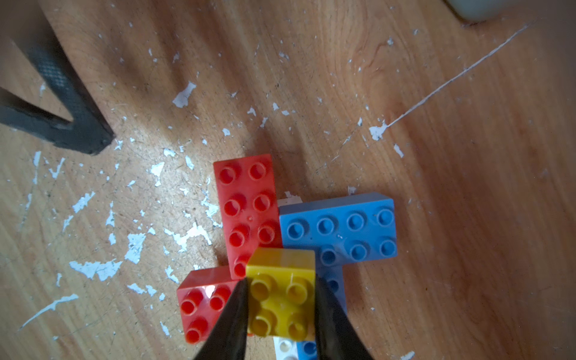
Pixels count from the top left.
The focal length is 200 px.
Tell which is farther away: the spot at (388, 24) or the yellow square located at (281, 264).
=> the spot at (388, 24)
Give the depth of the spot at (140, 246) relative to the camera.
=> about 0.145 meters
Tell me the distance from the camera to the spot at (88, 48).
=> about 0.131 meters
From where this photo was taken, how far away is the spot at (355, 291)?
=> about 0.149 meters
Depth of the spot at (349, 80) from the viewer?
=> about 0.133 meters
